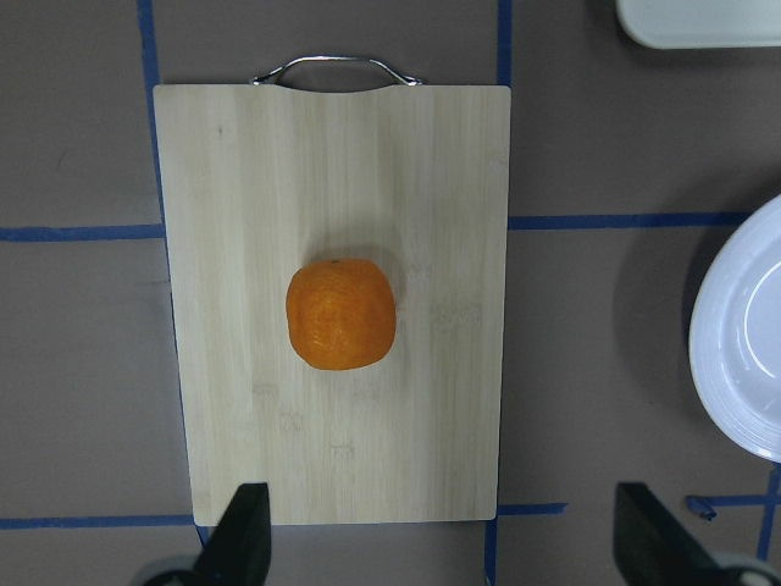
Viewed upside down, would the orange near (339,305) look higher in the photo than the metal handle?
yes
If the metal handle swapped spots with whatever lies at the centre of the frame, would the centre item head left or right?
left
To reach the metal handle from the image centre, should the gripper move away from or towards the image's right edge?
away from
